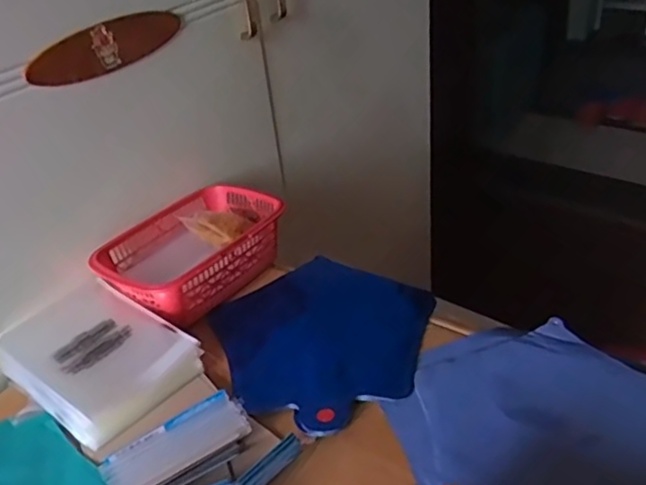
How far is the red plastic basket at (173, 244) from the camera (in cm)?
73.6
